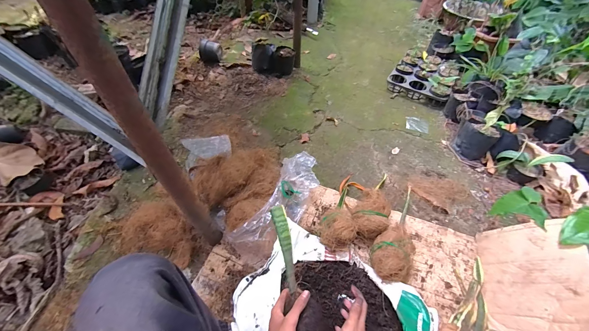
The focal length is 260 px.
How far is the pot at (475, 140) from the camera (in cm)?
107.7
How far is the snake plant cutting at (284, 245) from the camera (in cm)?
54.5
